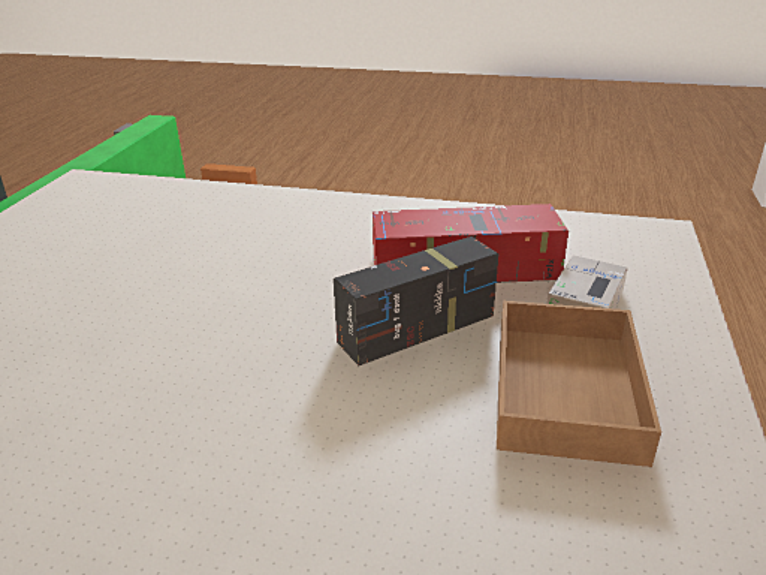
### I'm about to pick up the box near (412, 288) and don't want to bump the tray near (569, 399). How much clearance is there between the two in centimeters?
2.0

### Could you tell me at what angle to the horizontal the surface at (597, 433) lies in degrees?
89

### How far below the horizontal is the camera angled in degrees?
31

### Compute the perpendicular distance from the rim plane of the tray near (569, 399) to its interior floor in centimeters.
2.8

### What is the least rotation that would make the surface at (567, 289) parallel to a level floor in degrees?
1

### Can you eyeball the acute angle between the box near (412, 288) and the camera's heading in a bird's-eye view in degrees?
60

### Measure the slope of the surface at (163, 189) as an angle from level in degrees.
0

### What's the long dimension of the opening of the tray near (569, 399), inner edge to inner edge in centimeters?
13.4

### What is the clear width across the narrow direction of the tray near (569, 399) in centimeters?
9.5

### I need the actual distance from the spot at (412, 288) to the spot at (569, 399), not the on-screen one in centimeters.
14.3

